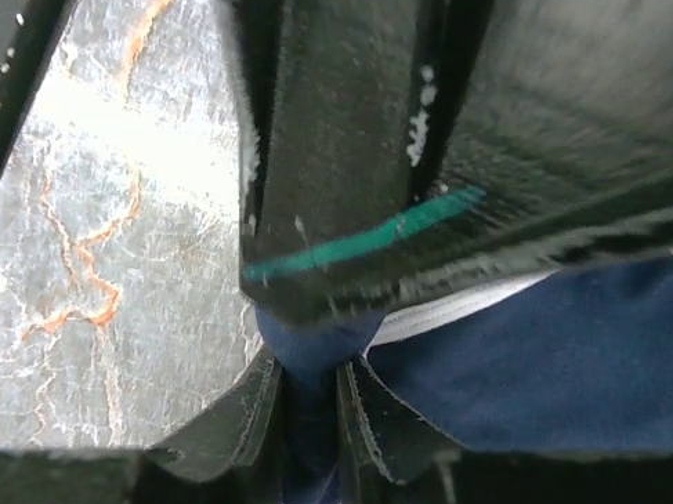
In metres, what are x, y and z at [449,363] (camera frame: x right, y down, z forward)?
(0.032, 0.031, 0.150)

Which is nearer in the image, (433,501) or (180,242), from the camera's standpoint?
(433,501)

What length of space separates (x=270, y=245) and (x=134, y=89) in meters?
0.08

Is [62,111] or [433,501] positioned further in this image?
[62,111]

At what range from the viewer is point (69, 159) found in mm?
139

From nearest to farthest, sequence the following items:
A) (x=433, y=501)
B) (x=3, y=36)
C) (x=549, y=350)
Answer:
(x=433, y=501)
(x=3, y=36)
(x=549, y=350)

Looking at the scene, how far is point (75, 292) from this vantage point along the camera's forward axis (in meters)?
0.15

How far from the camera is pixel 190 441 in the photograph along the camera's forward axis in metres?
0.08

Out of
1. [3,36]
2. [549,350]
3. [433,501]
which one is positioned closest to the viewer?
[433,501]

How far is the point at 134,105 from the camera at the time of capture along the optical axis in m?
0.14

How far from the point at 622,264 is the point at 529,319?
2.8cm

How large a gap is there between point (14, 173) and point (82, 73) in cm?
3.2

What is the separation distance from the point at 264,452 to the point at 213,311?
0.259ft

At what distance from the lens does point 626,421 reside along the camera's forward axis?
0.16 m

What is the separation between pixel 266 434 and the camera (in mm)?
82

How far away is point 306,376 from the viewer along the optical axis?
11.8 cm

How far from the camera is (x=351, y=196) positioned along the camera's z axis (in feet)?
0.20

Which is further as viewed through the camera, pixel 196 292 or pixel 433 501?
pixel 196 292

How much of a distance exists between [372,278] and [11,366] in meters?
0.14

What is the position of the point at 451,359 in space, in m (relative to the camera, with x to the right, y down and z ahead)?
(0.032, 0.030, 0.150)

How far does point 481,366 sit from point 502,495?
0.12m

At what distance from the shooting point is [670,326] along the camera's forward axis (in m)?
0.15

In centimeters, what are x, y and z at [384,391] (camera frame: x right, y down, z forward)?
(0.9, 2.7, 10.4)
